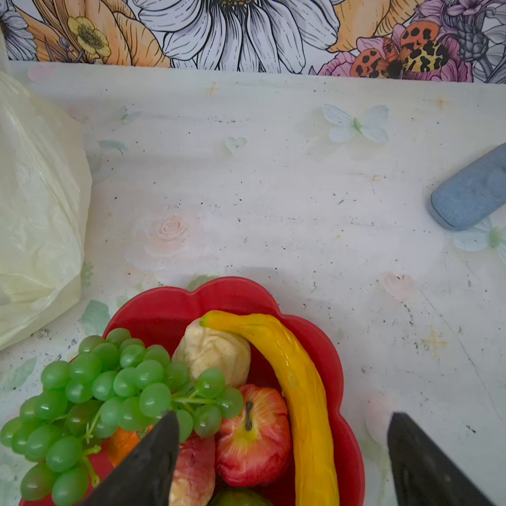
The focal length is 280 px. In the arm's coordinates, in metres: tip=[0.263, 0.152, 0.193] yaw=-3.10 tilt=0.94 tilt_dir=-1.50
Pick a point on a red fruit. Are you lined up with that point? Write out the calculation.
Red fruit: at (254, 438)
Going straight down, the gripper lands at: (288, 425)
Offset right in the image ≈ -0.024 m
Offset up in the image ≈ -0.007 m
Image right, in the arm's axes = (cos(yaw), sin(yaw)) = (cos(-3.10), sin(-3.10)) = (-0.999, -0.042)
Image up, in the arm's axes = (-sin(yaw), cos(yaw)) = (0.042, -0.999)
Move = offset right · image right + offset up · image up = -0.024 · (-0.999, -0.042) + (-0.007) · (0.042, -0.999) = (0.024, 0.008) m
Target = tip + move = (0.263, 0.152) + (0.024, 0.008) = (0.287, 0.160) m
Distance to move = √(0.024² + 0.008²) = 0.025 m
Lined up (within 0.02 m)? 0.025 ≥ 0.02, so no
